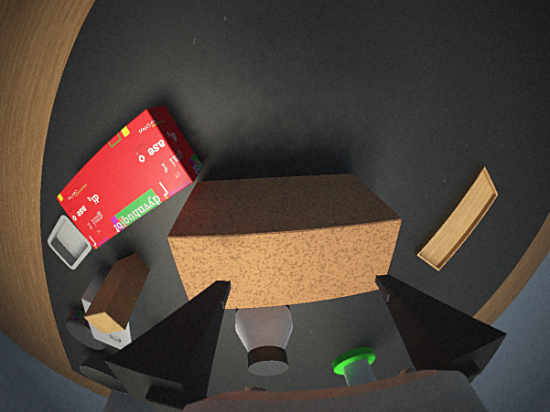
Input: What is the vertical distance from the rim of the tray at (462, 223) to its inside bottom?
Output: Approximately 0.3 in.
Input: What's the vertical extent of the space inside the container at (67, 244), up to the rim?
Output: Approximately 0.6 in.
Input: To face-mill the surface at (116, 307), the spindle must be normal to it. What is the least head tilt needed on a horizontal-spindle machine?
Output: Approximately 0 deg.
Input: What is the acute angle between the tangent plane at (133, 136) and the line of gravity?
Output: Approximately 90 deg.
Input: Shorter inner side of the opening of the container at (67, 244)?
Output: Approximately 1.7 in.
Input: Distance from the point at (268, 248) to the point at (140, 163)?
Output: Approximately 4.6 in.
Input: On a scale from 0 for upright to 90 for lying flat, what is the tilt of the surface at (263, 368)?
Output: Approximately 90 deg.
